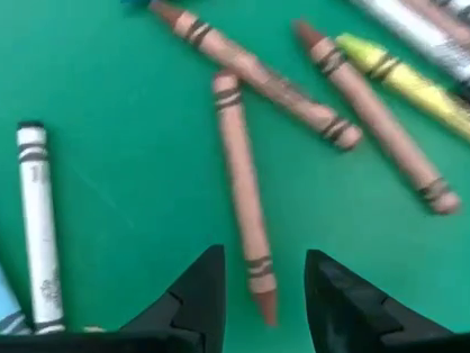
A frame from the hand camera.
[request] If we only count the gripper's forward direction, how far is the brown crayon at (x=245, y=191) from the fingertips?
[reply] ~27 mm
